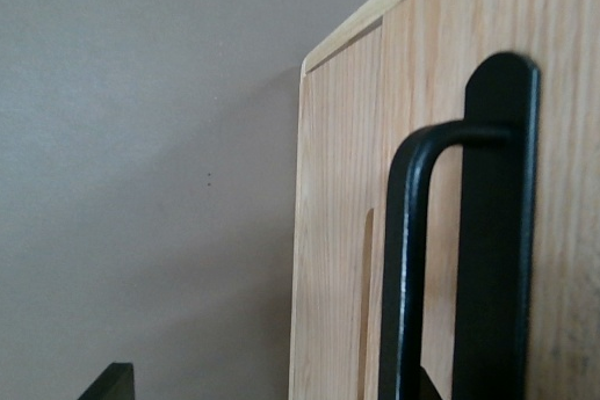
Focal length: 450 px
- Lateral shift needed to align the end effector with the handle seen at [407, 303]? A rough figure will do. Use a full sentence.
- To be in line with the handle seen at [407, 303], the fingertips should slide 4 cm right.
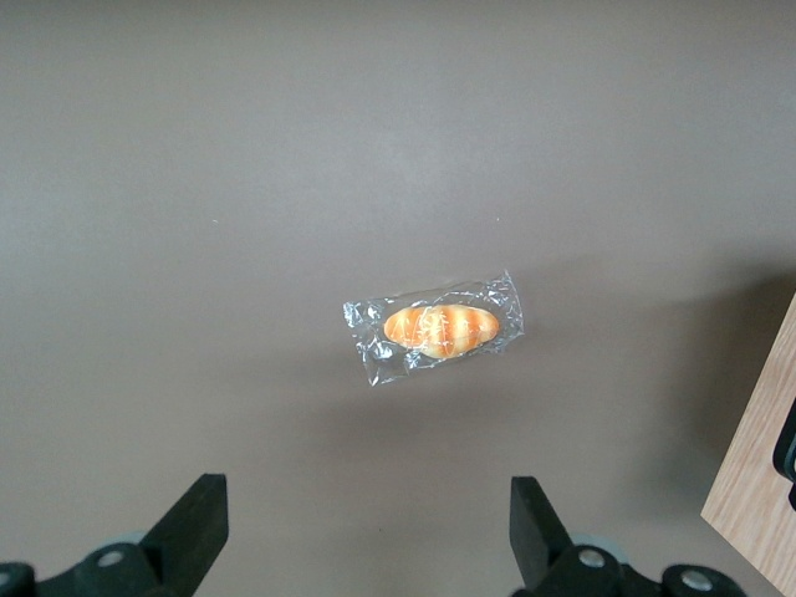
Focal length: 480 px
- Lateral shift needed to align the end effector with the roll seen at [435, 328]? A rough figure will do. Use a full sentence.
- To be in line with the roll seen at [435, 328], the fingertips should slide 5 cm right.
